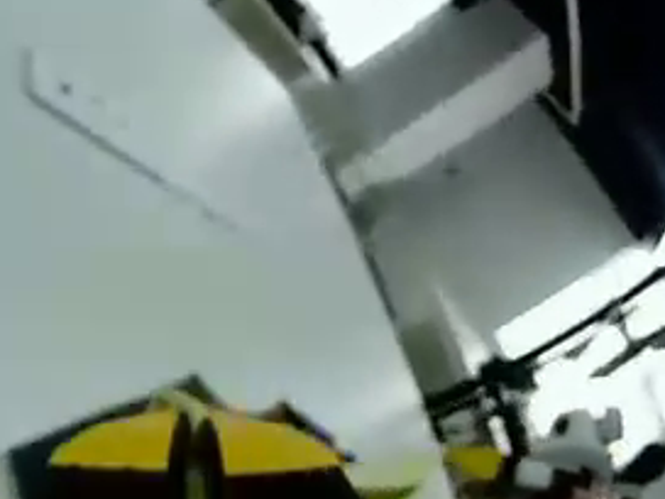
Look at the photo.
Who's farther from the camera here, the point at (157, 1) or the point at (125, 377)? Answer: the point at (157, 1)
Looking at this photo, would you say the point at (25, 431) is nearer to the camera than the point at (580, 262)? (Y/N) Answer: Y
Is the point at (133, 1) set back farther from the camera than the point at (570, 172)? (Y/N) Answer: N
